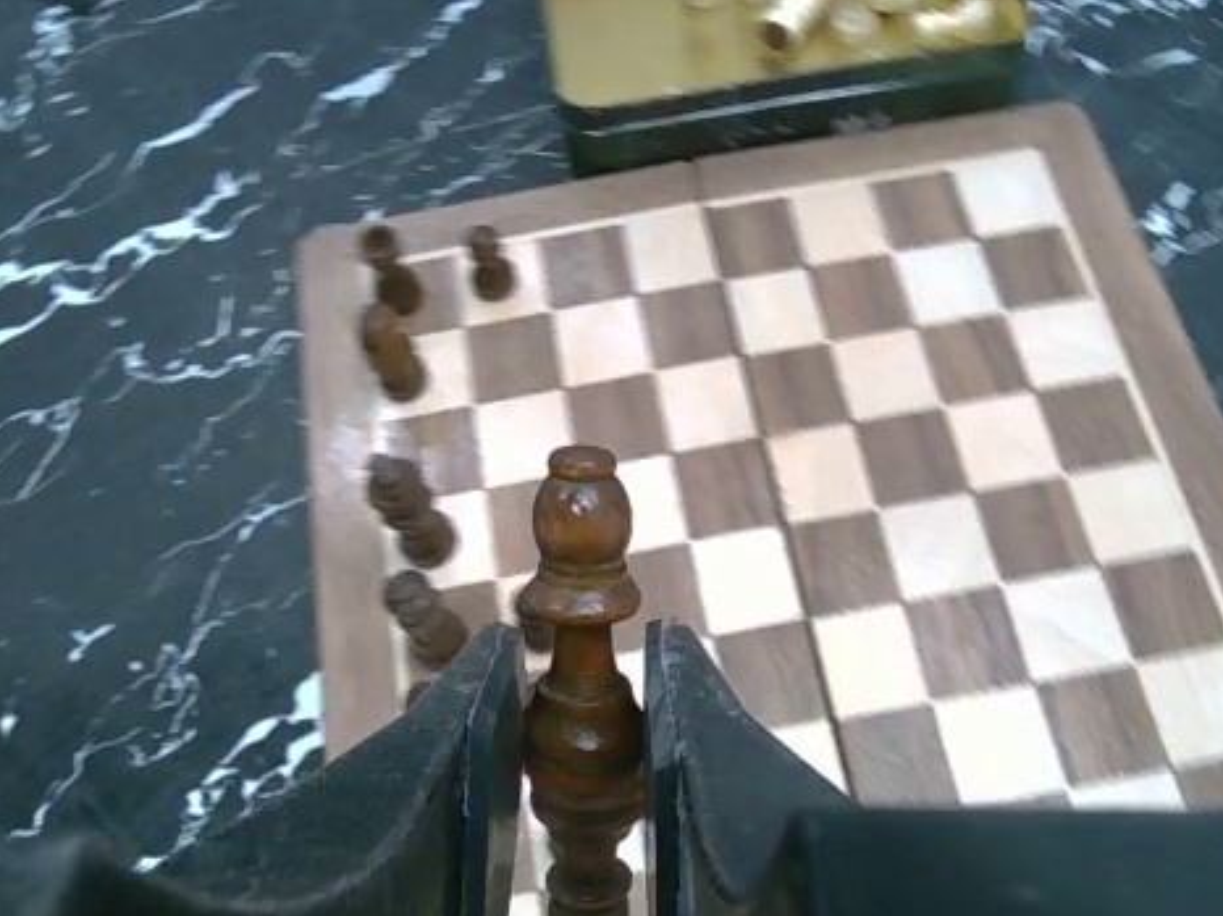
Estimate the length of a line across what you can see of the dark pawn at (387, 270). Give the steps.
Physical span: about 3.2 cm
Edge pixels: (367, 230), (410, 314)
Span in the image = sqrt((410 - 367)^2 + (314 - 230)^2) = 94 px
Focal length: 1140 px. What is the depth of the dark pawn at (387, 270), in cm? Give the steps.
Depth = focal length * physical span / span in the image = 1140 * 3.2 / 94 = 38.8 cm
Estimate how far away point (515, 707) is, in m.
0.13
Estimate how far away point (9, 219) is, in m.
0.45
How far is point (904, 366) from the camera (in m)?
0.37
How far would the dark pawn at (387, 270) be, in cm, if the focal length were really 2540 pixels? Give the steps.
Depth = focal length * physical span / span in the image = 2540 * 3.2 / 94 = 86.5 cm
